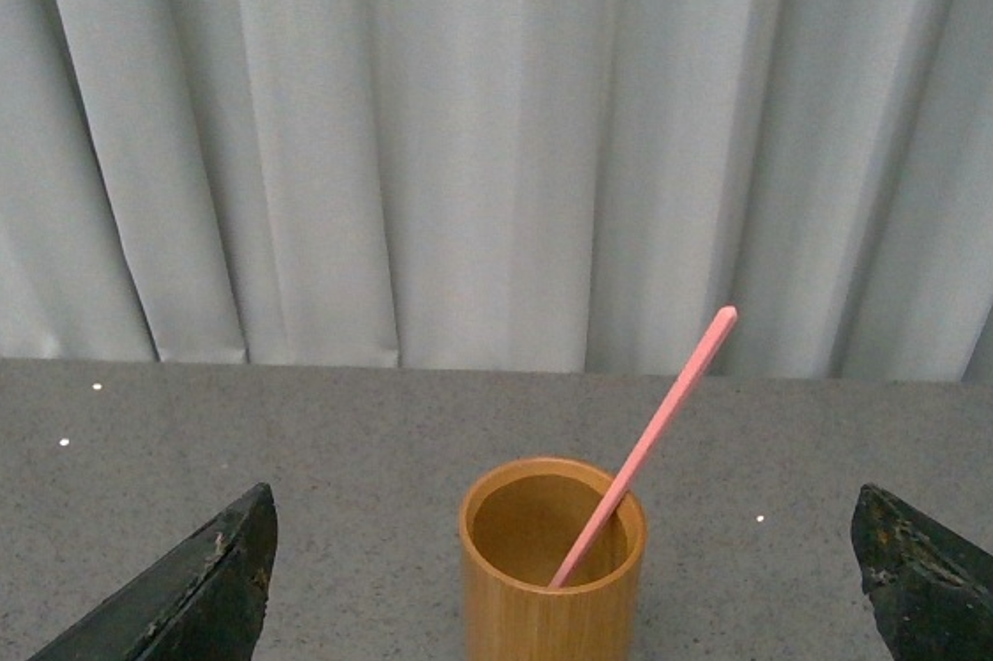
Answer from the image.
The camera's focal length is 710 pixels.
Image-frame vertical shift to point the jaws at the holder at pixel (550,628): Down.
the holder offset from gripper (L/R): 1.5 cm to the right.
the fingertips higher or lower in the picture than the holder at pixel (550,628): Higher.
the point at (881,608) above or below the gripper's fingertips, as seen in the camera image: Below.
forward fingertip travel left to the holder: 11.4 cm.
